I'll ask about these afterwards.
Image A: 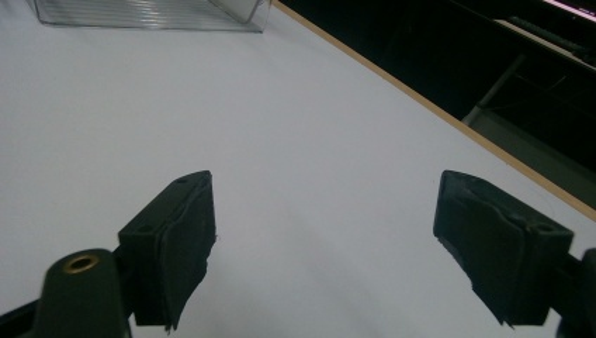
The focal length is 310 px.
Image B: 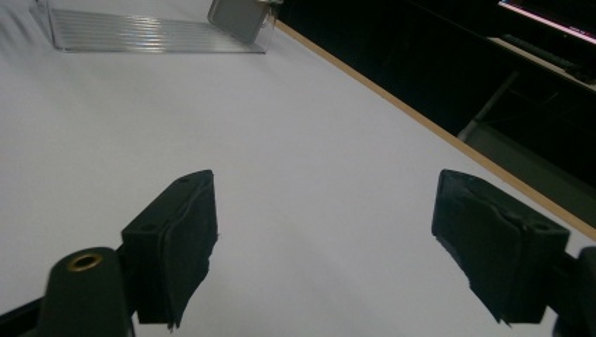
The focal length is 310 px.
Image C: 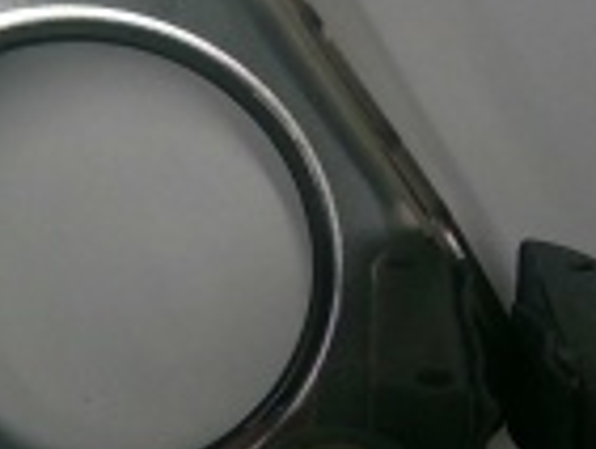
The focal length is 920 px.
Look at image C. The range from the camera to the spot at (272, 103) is 3.6 inches.
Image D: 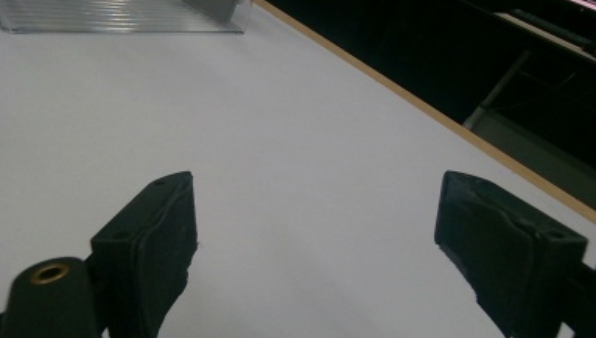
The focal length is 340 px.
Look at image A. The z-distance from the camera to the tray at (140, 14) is 13.4 inches.
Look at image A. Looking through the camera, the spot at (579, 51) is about 41.4 inches away.
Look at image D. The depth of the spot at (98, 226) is 6.5 inches.
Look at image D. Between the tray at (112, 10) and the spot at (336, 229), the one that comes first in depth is the spot at (336, 229).
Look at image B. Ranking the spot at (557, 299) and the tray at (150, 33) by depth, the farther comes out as the tray at (150, 33).
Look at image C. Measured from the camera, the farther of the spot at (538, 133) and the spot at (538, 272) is the spot at (538, 133).
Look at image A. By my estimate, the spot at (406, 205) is 9.7 inches from the camera.
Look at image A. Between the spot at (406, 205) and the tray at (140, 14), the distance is 13.6 inches.
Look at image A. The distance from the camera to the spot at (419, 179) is 11.0 inches.
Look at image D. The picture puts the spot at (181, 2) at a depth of 17.0 inches.
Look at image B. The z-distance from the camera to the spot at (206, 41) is 15.8 inches.
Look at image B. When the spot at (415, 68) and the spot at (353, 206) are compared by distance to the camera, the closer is the spot at (353, 206).
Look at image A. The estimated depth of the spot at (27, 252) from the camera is 5.3 inches.
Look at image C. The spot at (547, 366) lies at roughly 3.1 inches from the camera.
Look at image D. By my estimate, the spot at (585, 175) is 56.0 inches from the camera.
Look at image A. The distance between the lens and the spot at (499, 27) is 36.6 inches.
